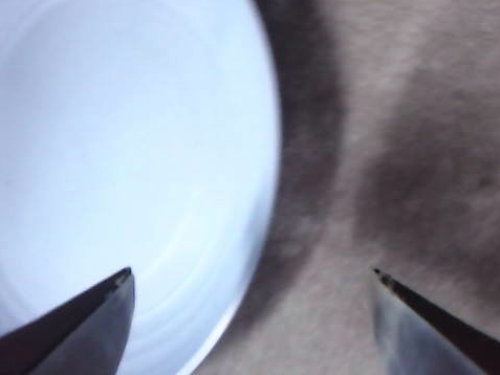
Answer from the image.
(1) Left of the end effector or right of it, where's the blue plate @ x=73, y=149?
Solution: left
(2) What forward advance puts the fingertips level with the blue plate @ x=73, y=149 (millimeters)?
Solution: 95
